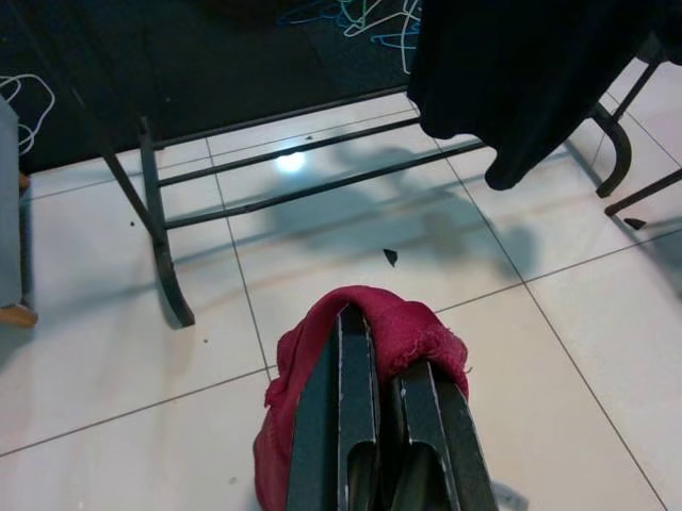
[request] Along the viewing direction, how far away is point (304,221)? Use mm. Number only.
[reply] 1016
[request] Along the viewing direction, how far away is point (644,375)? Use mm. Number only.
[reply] 836
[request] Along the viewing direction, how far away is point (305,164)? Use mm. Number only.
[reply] 1109
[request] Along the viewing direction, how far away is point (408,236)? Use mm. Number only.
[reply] 1002
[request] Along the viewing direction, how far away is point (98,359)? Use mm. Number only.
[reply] 842
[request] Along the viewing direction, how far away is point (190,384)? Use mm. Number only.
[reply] 823
